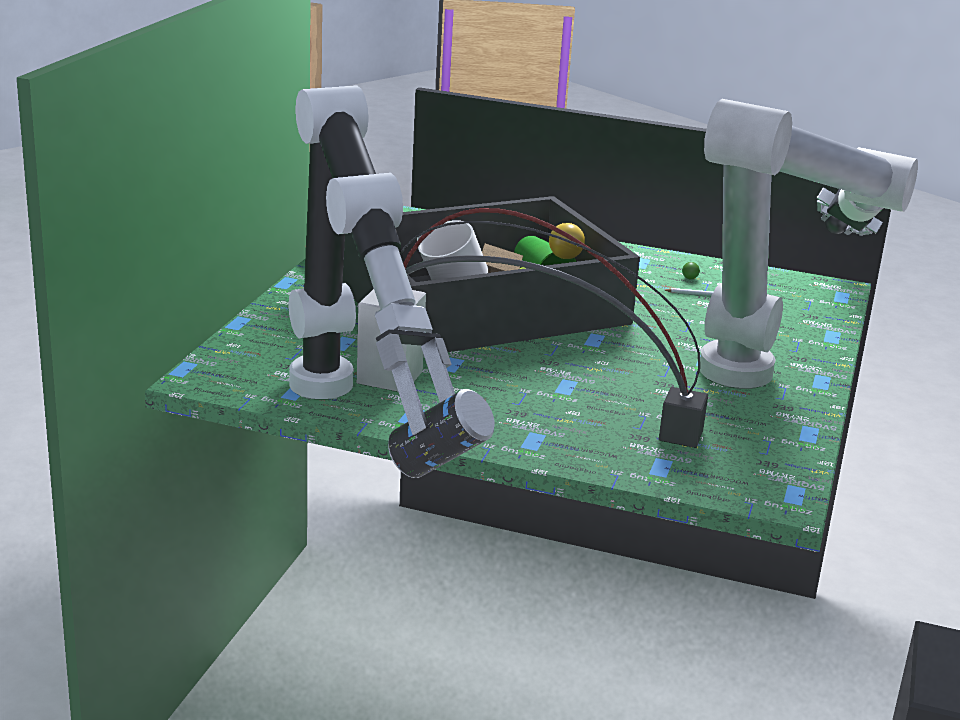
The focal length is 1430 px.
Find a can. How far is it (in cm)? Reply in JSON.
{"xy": [442, 434], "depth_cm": 167.0}
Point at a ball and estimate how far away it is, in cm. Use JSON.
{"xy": [690, 270], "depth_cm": 253.3}
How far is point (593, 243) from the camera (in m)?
2.417
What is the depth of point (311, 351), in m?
2.045
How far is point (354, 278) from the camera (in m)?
2.373
